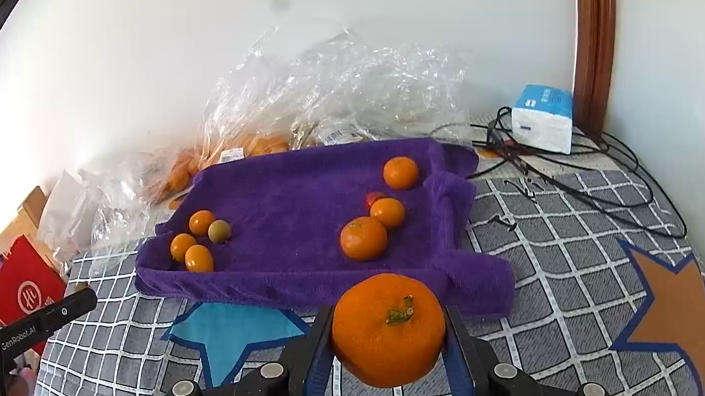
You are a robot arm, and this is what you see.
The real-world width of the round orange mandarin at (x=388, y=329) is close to 1.5 in.
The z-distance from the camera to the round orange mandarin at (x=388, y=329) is 3.8 in.
